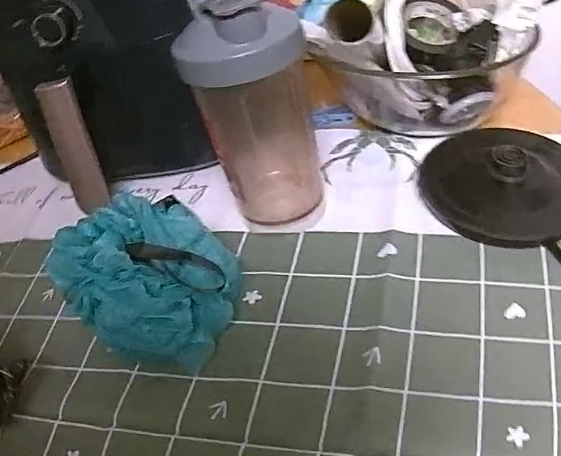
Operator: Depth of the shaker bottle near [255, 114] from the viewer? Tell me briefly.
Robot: 15.7 inches, roughly.
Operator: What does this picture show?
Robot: It shows a table with a patterned cloth, holding a teal mesh pouf, a lidded bottle, a dark appliance, a bowl of odds and ends and a round black object.
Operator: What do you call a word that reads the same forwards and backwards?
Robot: It is called a palindrome.
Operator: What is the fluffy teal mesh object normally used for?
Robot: Washing the body
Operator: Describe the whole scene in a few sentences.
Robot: A teal mesh bath pouf sits on a grey-green cloth with a white grid and small hearts, stars and arrows. Behind it are a dark appliance with a handle, a clear bottle with a grey lid, and a clear bowl full of assorted items. A round black lid-like object with a knob lies on the right.
